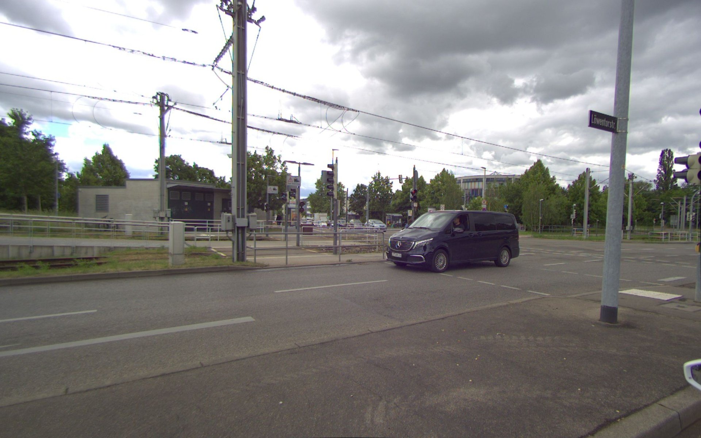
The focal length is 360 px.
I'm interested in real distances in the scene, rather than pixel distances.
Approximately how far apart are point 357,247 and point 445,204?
47.4m

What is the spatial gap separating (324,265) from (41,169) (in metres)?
26.3

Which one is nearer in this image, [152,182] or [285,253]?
[285,253]

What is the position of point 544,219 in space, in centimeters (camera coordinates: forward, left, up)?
(5514, -2938, 31)

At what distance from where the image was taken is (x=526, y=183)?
2200 inches

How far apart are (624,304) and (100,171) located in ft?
155

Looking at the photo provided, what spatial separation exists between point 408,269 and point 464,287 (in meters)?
2.59

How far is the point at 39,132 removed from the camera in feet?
83.7

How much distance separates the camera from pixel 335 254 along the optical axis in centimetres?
1395

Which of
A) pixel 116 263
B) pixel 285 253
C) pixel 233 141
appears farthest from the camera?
pixel 285 253

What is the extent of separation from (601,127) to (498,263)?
825cm

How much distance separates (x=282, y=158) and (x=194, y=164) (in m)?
31.6

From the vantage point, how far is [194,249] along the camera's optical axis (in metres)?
14.9

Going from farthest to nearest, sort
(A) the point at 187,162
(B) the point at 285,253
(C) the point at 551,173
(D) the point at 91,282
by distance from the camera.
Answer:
(C) the point at 551,173 → (A) the point at 187,162 → (B) the point at 285,253 → (D) the point at 91,282

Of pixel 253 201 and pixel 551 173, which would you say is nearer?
pixel 253 201

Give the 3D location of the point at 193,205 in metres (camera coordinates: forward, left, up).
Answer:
(29.63, 13.18, 1.26)

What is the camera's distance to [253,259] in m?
11.9

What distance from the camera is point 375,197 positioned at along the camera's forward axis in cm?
7862

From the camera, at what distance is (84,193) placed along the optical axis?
28.6 m

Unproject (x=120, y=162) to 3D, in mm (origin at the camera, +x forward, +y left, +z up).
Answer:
(41669, 26994, 6597)

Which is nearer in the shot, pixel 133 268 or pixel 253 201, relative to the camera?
pixel 133 268

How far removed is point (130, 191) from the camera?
27.4 meters

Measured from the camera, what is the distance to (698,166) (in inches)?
268
